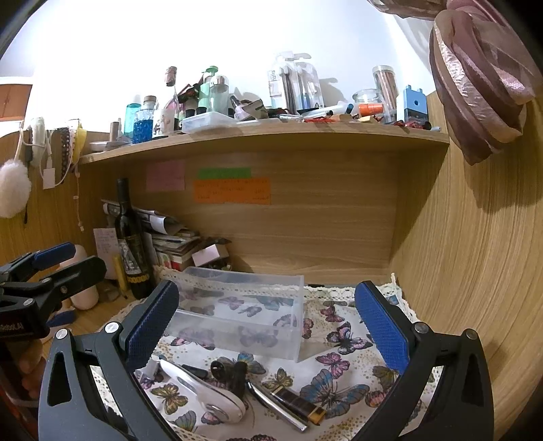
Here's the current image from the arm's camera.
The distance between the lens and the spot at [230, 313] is 0.41 meters.
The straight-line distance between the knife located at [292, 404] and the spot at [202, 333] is 0.18 meters.
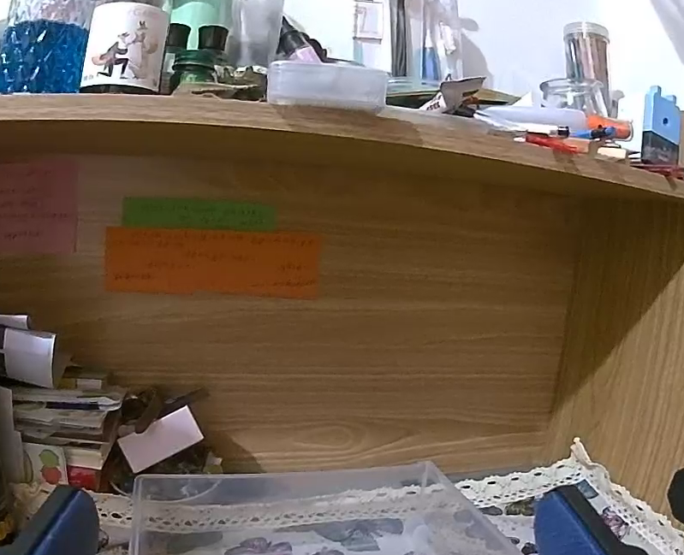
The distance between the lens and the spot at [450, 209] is 0.56 meters.
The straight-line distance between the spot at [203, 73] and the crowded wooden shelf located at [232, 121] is 0.07 meters.
